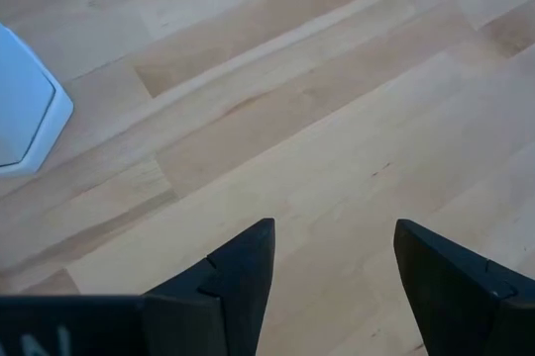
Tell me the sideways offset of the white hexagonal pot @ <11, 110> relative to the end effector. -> 21.6 centimeters to the left, roughly.
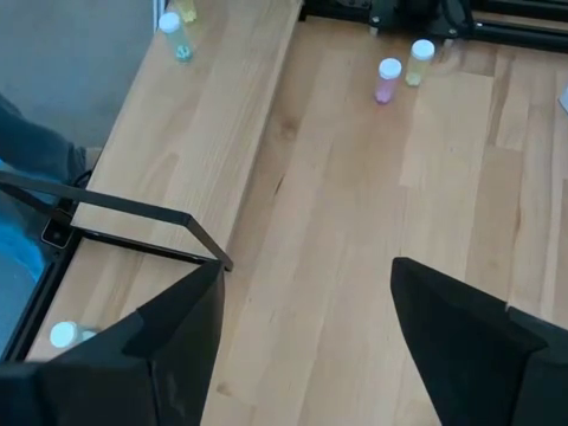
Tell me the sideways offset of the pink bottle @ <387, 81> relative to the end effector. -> 12.9 centimeters to the right, roughly.
